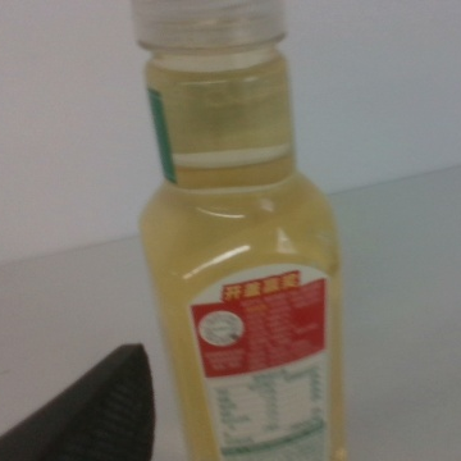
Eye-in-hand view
what sideways move puts the gripper in line with the juice bottle seen at column 241, row 295? In m, please. 0.025 left
0.03 m forward along the gripper axis — would that still leave it short of the juice bottle seen at column 241, row 295? Yes.
